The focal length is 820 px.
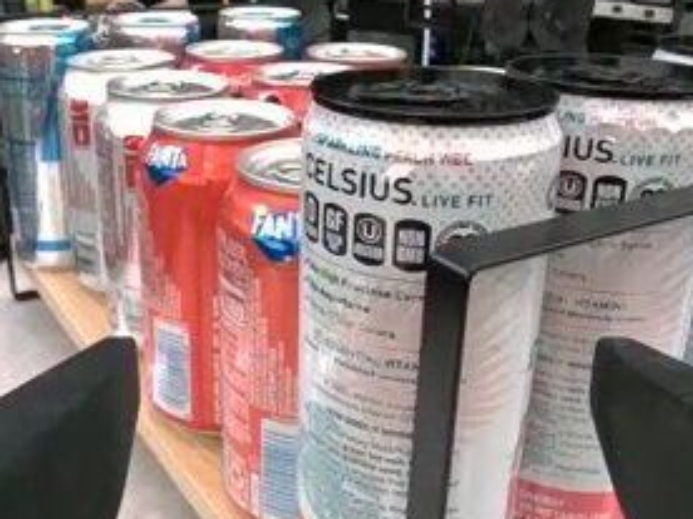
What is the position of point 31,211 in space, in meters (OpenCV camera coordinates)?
(-0.177, -0.027, 0.442)

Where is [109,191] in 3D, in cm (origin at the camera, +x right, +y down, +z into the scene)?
(-10.3, -2.9, 34.3)

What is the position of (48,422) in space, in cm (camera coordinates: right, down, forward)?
(-2.9, 1.6, 7.7)

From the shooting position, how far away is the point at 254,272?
0.762 ft

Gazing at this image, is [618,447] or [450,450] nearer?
[618,447]

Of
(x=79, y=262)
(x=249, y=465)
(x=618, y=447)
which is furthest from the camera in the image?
(x=79, y=262)

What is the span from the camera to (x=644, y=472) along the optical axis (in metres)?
0.096

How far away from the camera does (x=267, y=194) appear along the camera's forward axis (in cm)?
23.2

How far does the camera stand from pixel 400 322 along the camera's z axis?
0.172 meters

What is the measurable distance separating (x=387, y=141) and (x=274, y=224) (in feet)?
0.243

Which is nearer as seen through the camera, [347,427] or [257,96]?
[347,427]

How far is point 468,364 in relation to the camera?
0.563 ft

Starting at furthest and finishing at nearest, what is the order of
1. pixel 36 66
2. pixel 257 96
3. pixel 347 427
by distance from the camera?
pixel 36 66, pixel 257 96, pixel 347 427

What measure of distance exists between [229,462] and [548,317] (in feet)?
0.421

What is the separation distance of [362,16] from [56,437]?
42.27 inches

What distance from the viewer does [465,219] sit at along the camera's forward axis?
161mm

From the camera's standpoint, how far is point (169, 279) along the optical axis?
0.289 meters

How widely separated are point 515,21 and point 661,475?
1.570 ft

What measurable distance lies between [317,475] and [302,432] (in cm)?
1.1

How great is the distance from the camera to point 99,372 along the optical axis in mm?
91

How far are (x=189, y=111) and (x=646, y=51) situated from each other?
370mm

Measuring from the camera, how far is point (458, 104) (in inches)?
6.48

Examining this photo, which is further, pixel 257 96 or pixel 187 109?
pixel 257 96
